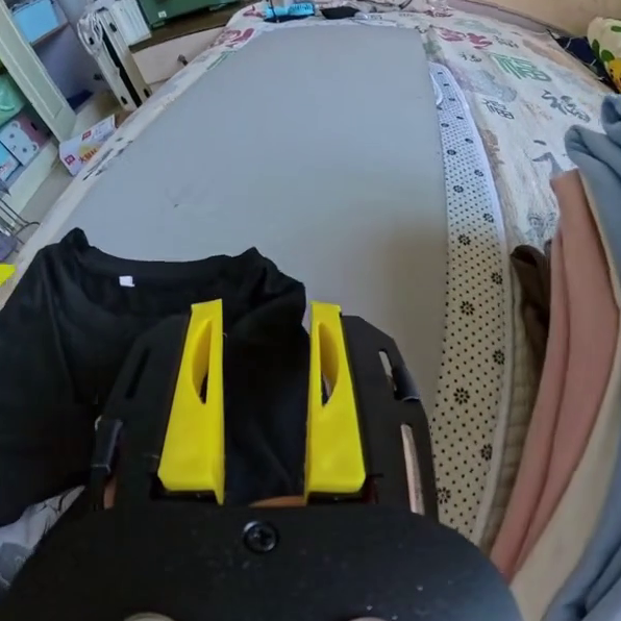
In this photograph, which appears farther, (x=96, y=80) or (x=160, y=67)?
(x=96, y=80)

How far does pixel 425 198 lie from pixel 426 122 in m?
0.266

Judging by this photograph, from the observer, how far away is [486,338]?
344 millimetres

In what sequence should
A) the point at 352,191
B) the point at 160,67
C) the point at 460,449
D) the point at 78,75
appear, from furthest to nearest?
the point at 78,75 > the point at 160,67 > the point at 352,191 > the point at 460,449

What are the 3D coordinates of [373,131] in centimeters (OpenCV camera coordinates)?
(14.2, -37.0, 54.8)

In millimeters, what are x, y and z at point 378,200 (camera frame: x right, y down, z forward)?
(114, -177, 455)

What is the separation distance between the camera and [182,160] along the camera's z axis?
0.580 metres

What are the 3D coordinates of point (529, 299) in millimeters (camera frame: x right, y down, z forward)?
(305, -15, 348)

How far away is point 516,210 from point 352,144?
329 millimetres

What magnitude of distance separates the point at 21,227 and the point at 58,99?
1599mm

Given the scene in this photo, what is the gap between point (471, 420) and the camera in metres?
0.306

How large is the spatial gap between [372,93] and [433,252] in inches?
20.80

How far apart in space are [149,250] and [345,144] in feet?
1.403

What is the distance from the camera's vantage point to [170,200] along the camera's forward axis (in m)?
0.518

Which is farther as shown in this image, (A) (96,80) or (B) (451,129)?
(A) (96,80)

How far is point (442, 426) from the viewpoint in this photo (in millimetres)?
304

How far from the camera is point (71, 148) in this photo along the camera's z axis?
1.927 metres

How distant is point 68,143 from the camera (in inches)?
75.89

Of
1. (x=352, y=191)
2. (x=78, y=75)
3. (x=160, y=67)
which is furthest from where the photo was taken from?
(x=78, y=75)

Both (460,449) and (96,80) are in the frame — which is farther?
(96,80)

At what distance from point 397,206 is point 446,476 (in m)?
0.383

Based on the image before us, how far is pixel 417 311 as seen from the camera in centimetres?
36.7

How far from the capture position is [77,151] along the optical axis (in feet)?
6.441
